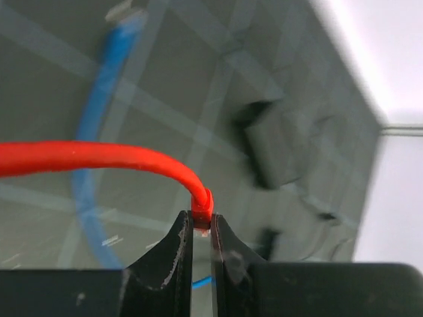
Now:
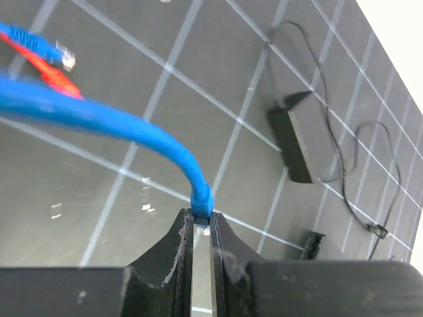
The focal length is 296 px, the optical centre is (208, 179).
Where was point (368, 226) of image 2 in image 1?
[321, 217]
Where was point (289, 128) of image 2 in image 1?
[247, 143]
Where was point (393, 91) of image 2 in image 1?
[341, 87]
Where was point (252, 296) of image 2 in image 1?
on the gripper
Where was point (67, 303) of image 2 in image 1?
on the gripper
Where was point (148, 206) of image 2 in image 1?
[111, 241]
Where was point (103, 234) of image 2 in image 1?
hidden
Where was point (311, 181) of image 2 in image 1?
[269, 190]
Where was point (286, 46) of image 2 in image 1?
[240, 57]
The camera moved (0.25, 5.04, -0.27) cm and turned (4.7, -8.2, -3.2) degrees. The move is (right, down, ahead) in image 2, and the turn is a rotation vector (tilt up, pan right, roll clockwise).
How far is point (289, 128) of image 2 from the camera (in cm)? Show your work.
Same point in image 1: (247, 143)
Lens distortion: small
Corrected for the turn = (247, 143) rotated by (-4.7, 8.2, 3.2) degrees = (292, 170)
Shift in y = 170 - 128 = 42 px
Pixels from centre = 170 - 179 = -9 px
Depth = (focal length * move down - pixels from centre * move ahead) / shift = (296 * 5.04 - (-9) * (-0.27)) / 42 = (1491.84 - 2.43) / 42 = 1489.41 / 42 = 35.5 cm
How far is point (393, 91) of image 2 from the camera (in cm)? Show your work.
Same point in image 1: (341, 87)
Lens distortion: small
Corrected for the turn = (341, 87) rotated by (-4.7, 8.2, 3.2) degrees = (397, 116)
Shift in y = 116 - 91 = 25 px
Pixels from centre = 116 - 179 = -63 px
Depth = (focal length * move down - pixels from centre * move ahead) / shift = (296 * 5.04 - (-63) * (-0.27)) / 25 = (1491.84 - 17.01) / 25 = 1474.83 / 25 = 59.0 cm
